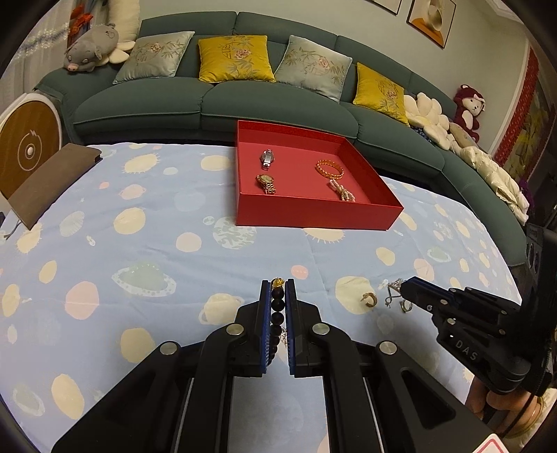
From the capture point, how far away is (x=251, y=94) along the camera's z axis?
78.0cm

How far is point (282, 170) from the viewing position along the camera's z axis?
0.364 m

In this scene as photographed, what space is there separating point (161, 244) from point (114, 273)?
0.064 meters

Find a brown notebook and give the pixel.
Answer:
[52, 181]

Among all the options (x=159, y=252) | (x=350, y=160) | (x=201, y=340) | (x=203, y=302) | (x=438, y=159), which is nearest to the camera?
(x=201, y=340)

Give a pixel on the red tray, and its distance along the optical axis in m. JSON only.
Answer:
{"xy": [313, 218], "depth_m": 0.269}

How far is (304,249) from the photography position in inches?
10.08

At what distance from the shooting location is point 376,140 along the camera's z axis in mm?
894

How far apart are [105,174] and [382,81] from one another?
5.100 feet

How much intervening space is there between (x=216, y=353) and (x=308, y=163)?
39.6cm

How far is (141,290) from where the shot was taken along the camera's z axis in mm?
173

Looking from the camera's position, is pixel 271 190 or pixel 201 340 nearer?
pixel 201 340

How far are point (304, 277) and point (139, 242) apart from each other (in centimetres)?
19.0

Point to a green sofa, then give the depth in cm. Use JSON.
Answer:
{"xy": [209, 105], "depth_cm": 72.4}

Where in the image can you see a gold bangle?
[329, 168]

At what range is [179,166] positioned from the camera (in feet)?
1.027

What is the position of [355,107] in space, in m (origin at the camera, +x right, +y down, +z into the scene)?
(0.430, -0.717, 1.020)

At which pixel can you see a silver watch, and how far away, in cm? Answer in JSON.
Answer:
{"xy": [267, 159], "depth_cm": 35.3}

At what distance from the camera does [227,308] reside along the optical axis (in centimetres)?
18.7

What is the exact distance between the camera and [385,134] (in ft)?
2.963

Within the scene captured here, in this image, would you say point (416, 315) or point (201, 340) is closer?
point (201, 340)

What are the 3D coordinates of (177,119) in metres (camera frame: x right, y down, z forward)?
(-0.420, -0.471, 0.721)

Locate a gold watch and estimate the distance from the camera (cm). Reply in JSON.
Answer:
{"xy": [266, 183], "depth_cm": 30.4}
